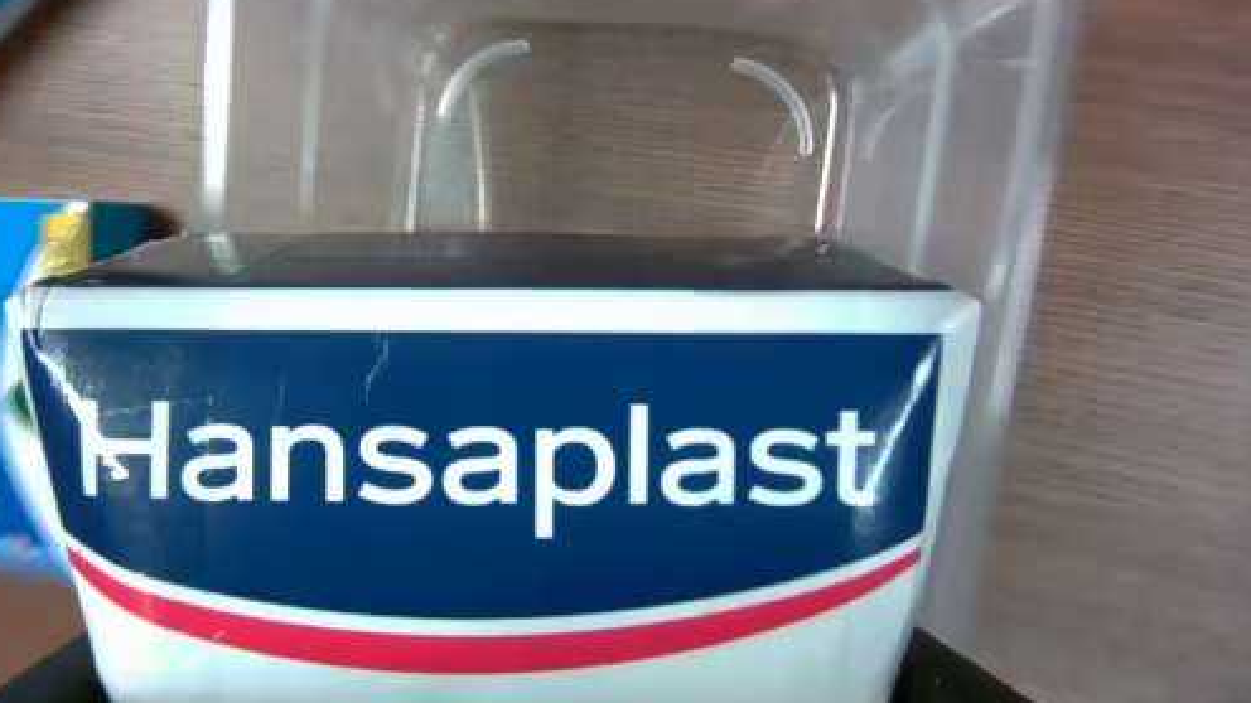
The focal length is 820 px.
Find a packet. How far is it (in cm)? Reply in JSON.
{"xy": [500, 482], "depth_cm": 6.4}
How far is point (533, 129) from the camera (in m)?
0.22
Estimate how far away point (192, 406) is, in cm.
6.3
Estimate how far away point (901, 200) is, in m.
0.21
